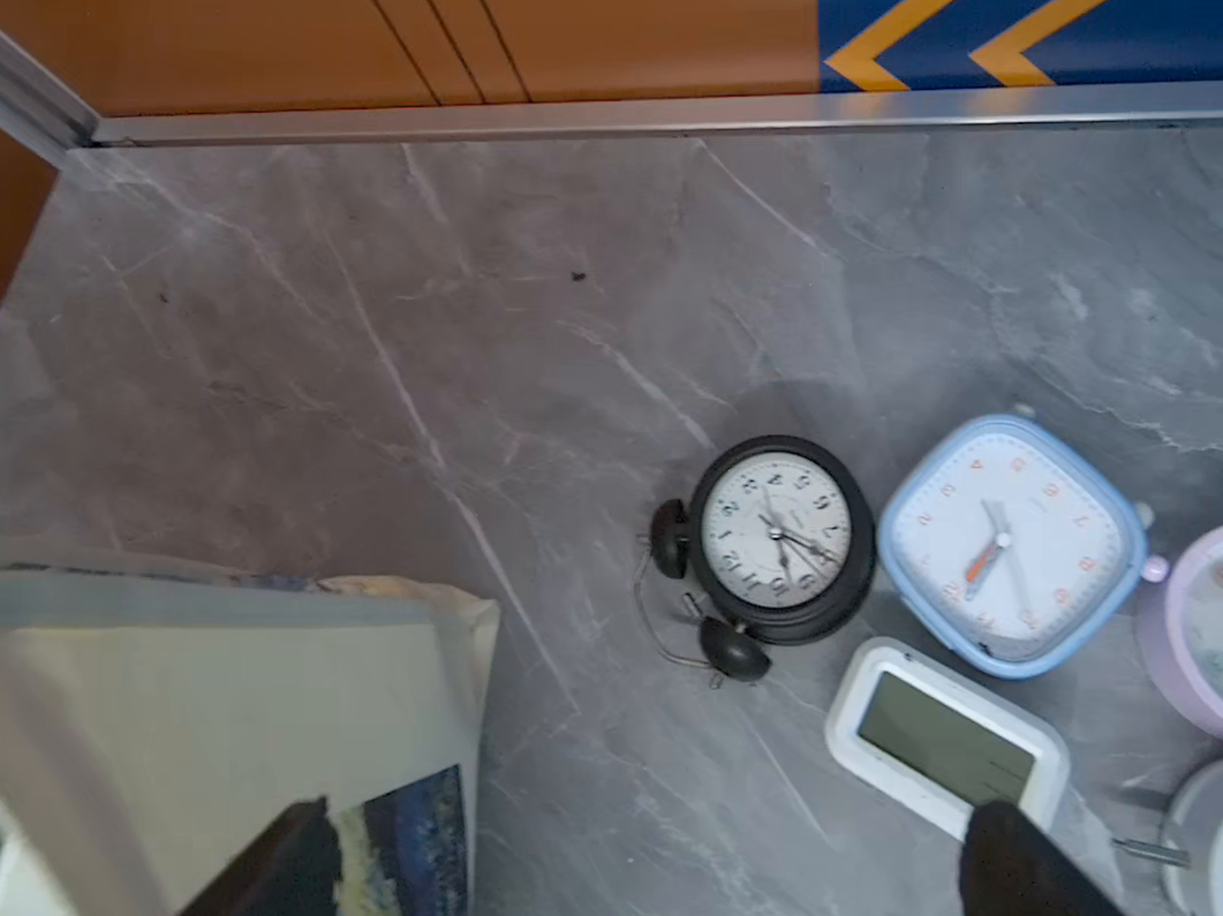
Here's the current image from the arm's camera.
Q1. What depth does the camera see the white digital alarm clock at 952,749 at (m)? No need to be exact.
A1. 0.32 meters

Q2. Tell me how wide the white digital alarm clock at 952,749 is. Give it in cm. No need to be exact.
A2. 5 centimeters

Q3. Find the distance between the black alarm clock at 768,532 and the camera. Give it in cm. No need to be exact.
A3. 36 centimeters

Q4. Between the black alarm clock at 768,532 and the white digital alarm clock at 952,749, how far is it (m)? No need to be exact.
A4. 0.11 meters

